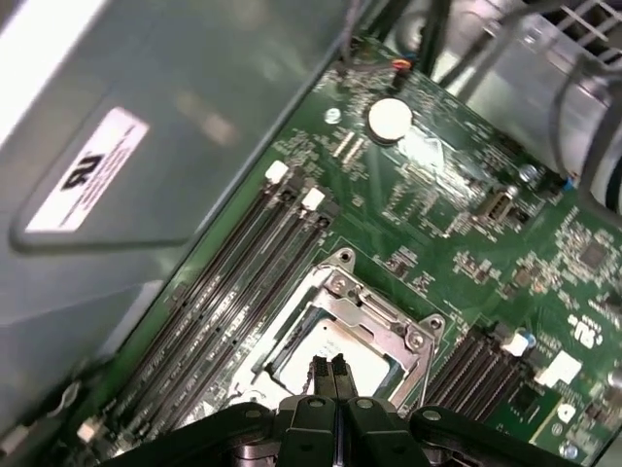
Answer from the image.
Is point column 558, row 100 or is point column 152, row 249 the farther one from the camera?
point column 558, row 100

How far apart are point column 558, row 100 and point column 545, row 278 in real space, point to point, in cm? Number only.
9.5

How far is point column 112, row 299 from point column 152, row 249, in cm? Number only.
2.8

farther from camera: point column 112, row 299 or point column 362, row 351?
point column 362, row 351

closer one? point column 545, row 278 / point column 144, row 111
point column 144, row 111

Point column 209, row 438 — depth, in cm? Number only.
9.4

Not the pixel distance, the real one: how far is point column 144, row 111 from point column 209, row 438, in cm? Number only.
7.8

